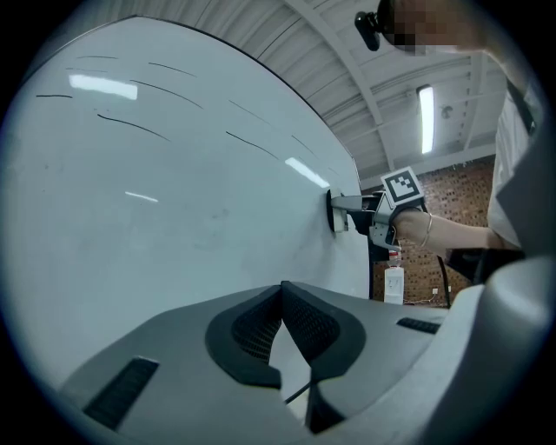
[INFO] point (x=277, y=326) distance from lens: 9.5 cm
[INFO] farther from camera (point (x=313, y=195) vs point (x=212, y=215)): point (x=313, y=195)
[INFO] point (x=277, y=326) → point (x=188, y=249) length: 10.8 cm
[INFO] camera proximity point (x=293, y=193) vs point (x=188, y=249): point (x=188, y=249)
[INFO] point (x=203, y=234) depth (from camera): 12.3 cm
